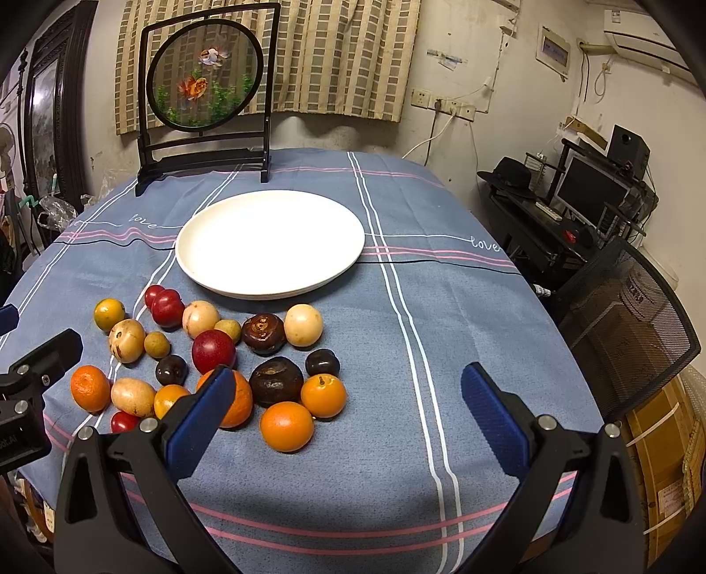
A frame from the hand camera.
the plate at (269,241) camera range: 0.370 metres
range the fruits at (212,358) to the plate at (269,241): 0.214 metres
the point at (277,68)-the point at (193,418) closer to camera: the point at (193,418)
